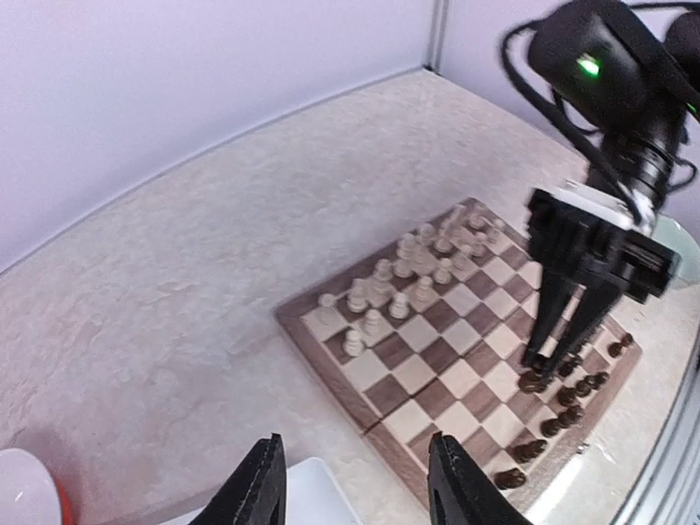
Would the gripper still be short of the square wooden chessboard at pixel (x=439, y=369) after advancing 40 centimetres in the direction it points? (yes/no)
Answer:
no
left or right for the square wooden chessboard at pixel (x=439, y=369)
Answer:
right
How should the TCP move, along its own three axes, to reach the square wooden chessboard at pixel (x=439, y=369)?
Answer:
7.8 centimetres right / 14.3 centimetres down / 19.3 centimetres forward
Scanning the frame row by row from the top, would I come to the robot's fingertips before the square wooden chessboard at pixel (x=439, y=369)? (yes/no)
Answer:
no
